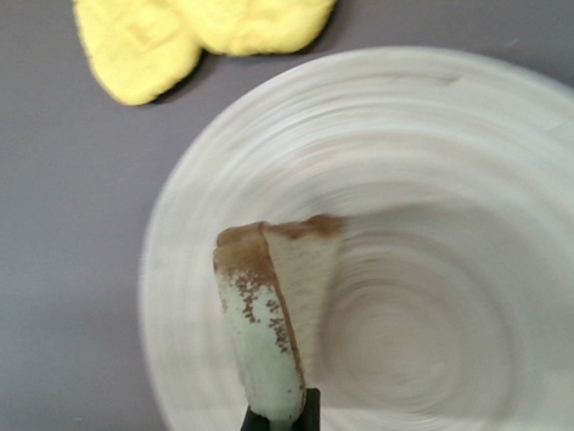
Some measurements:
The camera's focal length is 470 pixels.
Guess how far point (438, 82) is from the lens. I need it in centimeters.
20.1 cm

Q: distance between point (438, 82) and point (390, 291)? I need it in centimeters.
11.3 cm

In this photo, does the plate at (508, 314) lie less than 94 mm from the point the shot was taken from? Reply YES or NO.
NO

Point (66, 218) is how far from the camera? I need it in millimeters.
370 mm

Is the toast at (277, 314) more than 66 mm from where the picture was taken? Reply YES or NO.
YES

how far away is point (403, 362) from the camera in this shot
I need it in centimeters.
25.7 cm

